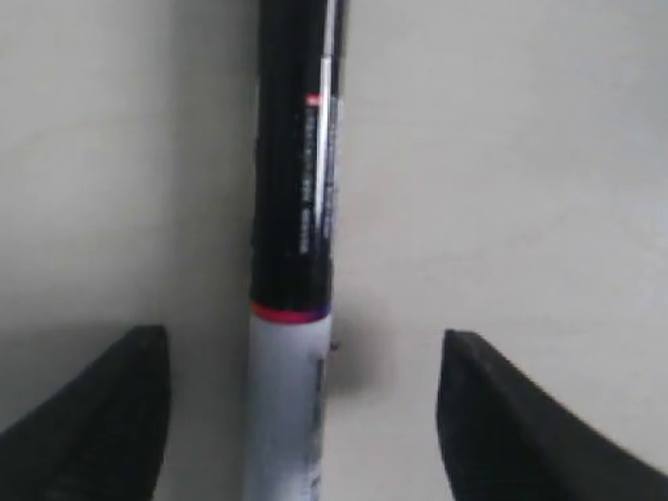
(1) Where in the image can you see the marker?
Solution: (295,222)
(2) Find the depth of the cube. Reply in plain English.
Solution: I don't see a cube.
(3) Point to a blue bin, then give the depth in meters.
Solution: I'd need a view that shows the blue bin, and this one doesn't.
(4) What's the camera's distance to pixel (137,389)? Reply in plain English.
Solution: Depth: 0.099 meters.
